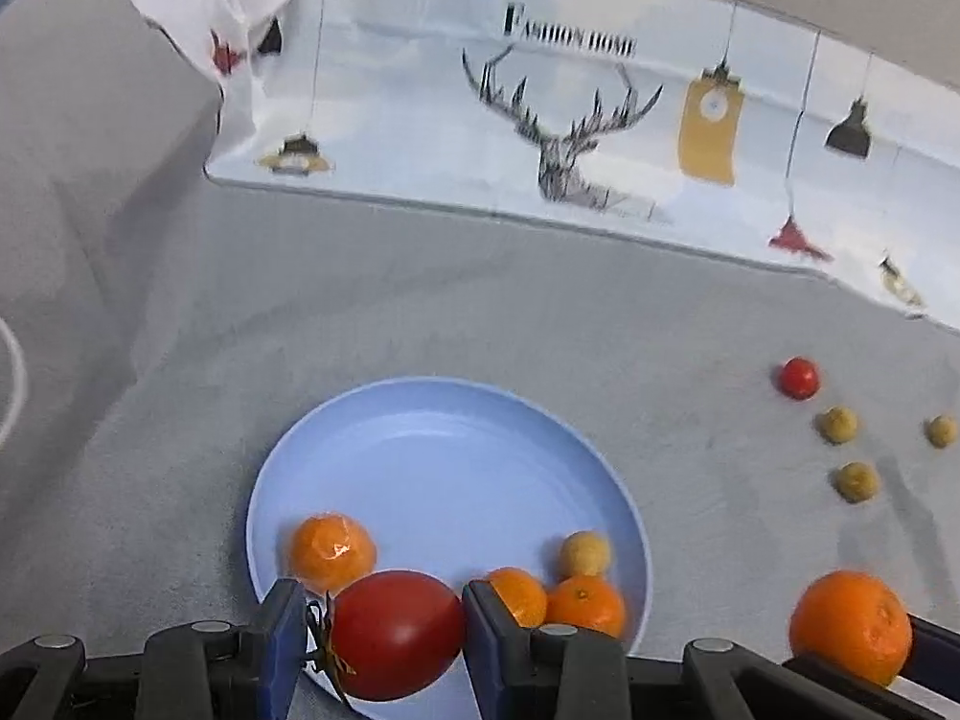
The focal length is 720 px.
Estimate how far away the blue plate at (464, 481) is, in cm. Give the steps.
Physical size ≈ 19.5 cm
Edges: (258, 475), (641, 525)
Apparent size = √((641 − 258)² + (525 − 475)²) = 386 px
Depth = focal length × physical size ÷ apparent size = 720 × 19.5 ÷ 386 = 36.4 cm
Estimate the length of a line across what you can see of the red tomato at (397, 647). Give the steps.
Physical size ≈ 2.6 cm
Edges: (397, 570), (397, 698)
Apparent size = 698 − 570 = 128 px
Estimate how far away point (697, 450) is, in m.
0.422
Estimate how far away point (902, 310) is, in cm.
56.3
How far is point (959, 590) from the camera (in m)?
0.366
